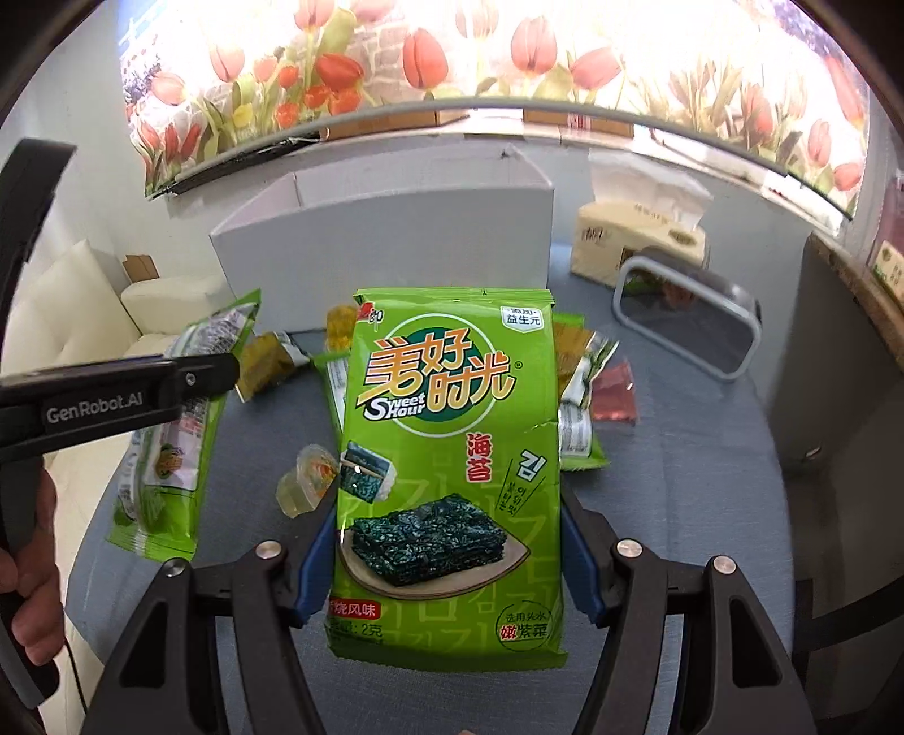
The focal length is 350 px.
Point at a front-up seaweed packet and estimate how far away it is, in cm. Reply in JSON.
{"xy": [447, 573], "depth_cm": 8.5}
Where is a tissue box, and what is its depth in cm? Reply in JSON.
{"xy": [613, 230], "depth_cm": 27.6}
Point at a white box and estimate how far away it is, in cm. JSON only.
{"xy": [463, 212], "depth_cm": 23.2}
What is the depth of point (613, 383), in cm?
20.3
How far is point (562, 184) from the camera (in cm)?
41.8
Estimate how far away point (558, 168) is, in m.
0.40
